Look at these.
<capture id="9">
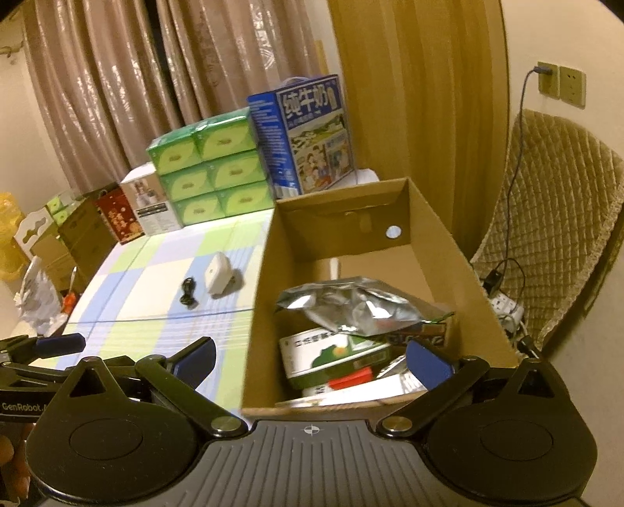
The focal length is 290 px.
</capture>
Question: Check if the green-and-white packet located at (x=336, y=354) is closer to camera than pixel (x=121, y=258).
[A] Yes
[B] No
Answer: [A]

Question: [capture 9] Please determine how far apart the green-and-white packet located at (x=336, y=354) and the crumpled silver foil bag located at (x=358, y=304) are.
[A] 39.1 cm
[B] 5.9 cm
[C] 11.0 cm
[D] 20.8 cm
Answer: [B]

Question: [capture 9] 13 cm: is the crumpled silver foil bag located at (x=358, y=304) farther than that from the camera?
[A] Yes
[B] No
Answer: [A]

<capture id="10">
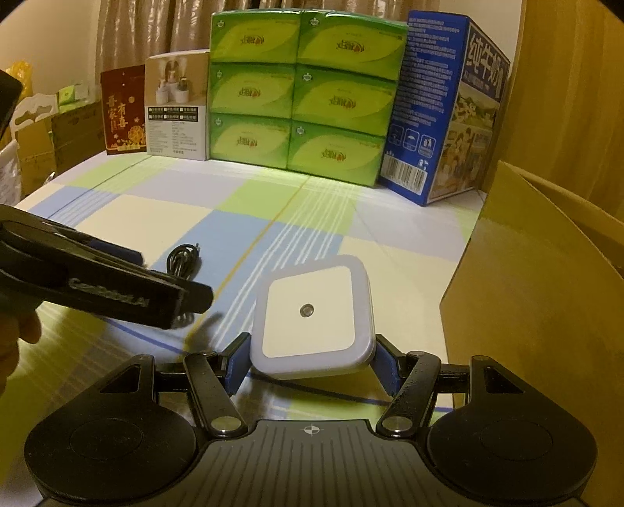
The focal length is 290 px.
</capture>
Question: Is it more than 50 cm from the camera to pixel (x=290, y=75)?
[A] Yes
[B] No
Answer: [B]

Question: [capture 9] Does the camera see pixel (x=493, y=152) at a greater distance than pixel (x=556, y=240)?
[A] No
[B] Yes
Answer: [B]

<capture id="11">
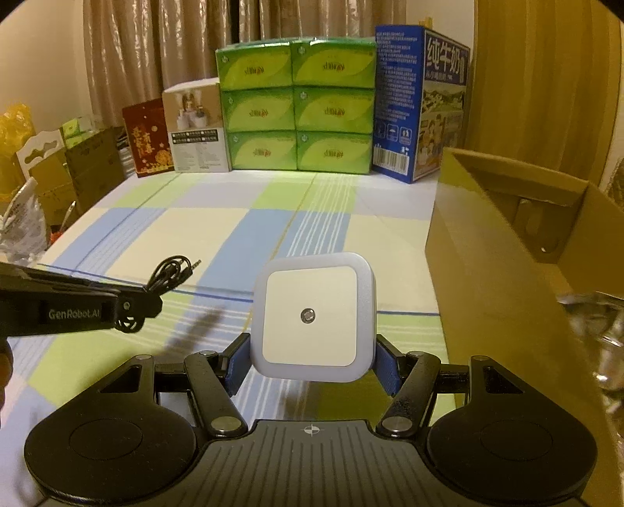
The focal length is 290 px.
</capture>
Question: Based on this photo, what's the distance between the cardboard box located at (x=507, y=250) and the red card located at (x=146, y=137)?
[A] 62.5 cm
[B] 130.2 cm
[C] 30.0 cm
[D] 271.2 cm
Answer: [A]

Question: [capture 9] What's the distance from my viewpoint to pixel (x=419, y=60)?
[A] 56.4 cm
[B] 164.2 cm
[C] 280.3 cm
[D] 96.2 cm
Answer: [A]

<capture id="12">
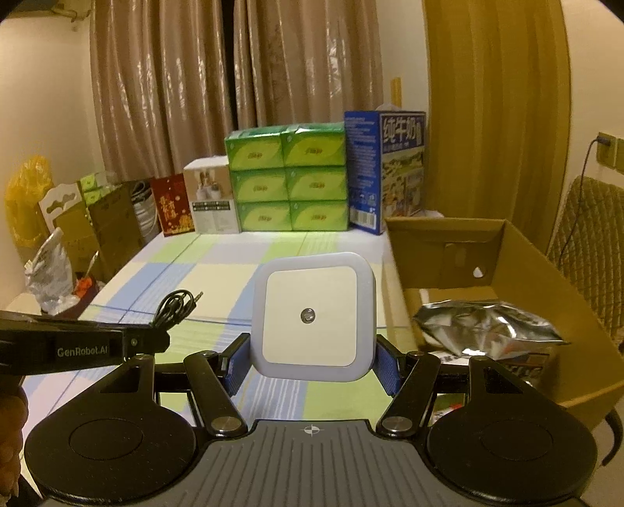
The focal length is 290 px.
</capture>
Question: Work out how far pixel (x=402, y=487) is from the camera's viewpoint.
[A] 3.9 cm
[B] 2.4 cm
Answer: [A]

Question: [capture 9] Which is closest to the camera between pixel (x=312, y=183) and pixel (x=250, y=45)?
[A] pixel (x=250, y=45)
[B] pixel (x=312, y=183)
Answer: [B]

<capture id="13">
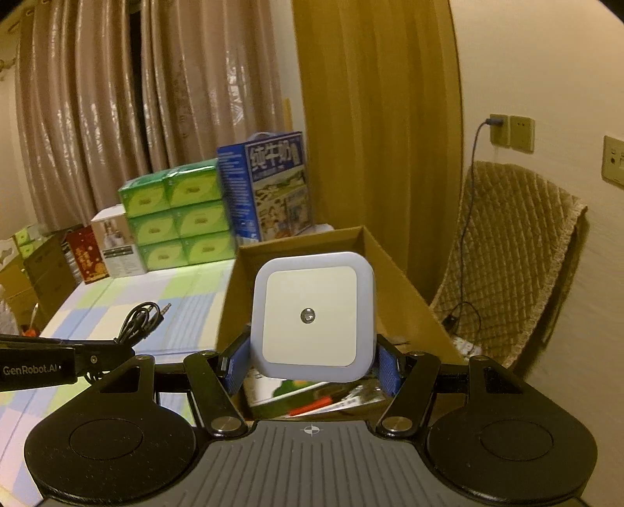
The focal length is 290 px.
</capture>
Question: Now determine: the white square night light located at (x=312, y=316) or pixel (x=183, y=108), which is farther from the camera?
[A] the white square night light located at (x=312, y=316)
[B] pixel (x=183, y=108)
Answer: [B]

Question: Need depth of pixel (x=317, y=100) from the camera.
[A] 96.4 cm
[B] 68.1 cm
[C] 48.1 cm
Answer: [B]

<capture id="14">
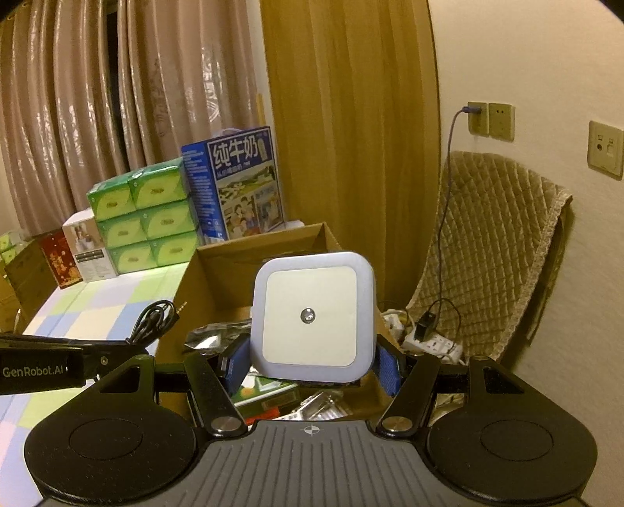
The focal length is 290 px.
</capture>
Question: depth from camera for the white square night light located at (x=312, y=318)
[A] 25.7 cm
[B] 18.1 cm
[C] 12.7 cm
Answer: [C]

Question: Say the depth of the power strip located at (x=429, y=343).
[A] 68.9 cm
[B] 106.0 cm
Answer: [A]

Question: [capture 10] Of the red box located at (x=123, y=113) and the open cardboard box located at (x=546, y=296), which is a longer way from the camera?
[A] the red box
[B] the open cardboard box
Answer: [A]

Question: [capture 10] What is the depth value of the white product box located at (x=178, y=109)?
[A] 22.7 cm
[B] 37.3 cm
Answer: [B]

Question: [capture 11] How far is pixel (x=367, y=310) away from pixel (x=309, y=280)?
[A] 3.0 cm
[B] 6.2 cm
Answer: [A]

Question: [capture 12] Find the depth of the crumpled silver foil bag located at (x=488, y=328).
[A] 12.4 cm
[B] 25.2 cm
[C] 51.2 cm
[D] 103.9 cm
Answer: [B]

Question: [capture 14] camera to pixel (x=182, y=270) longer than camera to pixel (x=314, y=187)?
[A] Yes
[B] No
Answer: [B]

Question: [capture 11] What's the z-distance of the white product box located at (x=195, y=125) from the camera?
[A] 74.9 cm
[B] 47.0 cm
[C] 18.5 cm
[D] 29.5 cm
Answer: [B]

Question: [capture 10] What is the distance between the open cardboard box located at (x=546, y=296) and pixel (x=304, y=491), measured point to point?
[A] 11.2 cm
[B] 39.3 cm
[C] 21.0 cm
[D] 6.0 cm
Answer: [A]

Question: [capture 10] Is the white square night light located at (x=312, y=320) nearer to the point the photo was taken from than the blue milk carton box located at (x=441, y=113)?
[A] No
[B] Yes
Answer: [B]

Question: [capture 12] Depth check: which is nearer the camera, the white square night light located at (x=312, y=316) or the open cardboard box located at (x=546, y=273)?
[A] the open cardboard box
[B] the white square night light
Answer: [B]

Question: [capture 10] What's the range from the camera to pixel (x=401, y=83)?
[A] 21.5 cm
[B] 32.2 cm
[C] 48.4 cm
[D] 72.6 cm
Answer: [B]

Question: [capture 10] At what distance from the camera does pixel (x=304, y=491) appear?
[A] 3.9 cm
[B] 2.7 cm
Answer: [A]

